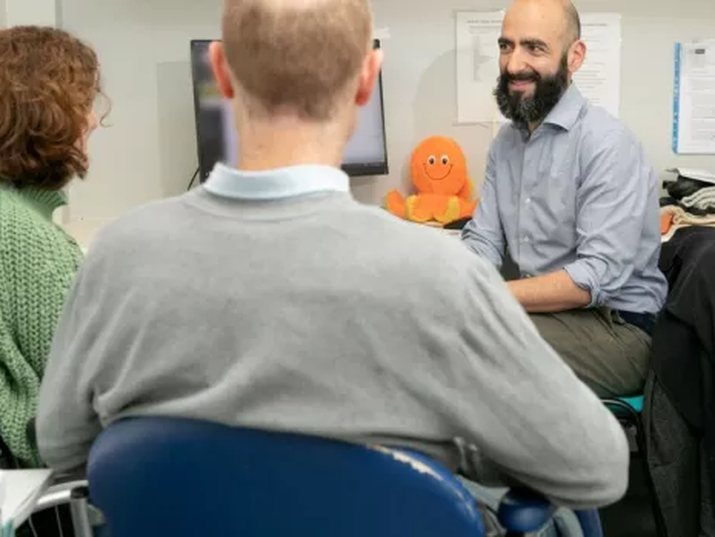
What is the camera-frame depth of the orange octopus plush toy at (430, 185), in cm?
294.5
